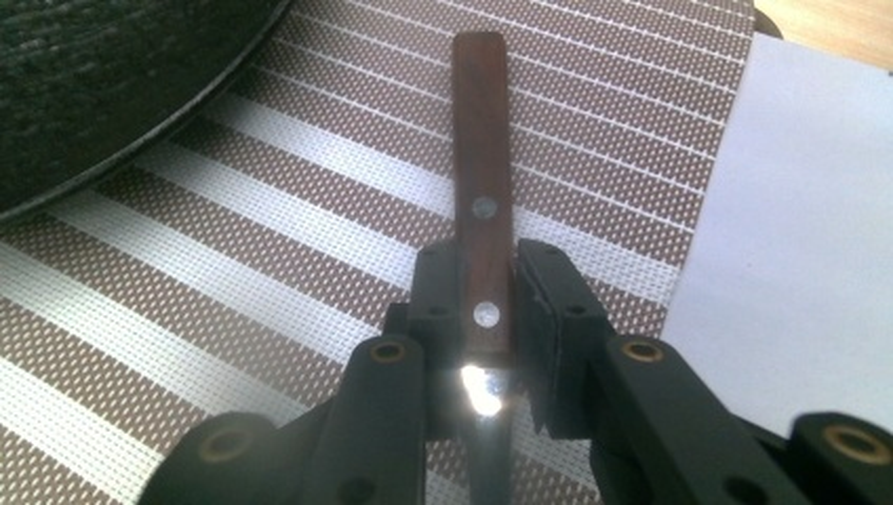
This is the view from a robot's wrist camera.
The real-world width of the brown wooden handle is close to 0.011 m.
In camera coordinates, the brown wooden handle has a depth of 0.110 m.
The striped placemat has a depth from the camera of 0.114 m.
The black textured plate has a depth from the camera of 0.130 m.
